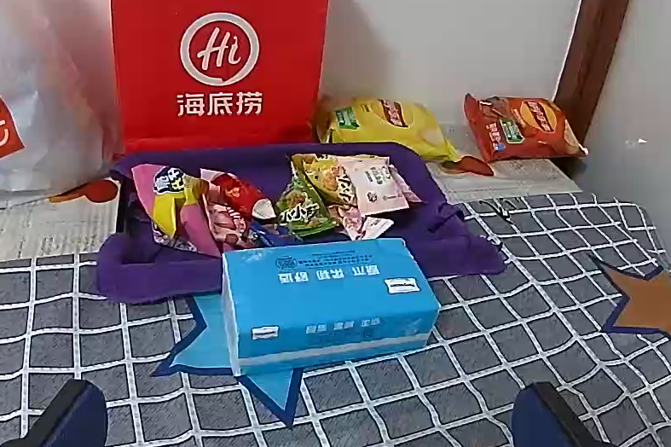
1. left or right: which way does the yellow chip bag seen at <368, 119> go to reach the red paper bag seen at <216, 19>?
Left.
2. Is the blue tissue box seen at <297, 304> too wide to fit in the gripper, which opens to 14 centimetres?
Nope.
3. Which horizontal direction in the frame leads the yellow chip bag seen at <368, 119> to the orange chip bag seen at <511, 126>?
Right.
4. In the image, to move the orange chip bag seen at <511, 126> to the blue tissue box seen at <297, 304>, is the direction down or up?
Down.
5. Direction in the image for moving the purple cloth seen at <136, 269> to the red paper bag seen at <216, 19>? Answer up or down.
Up.
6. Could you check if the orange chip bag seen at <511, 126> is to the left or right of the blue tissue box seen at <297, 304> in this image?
Right.
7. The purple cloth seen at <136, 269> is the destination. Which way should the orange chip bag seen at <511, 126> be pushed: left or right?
Left.
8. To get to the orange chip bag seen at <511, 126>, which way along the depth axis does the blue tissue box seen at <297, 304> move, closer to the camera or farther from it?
Farther.
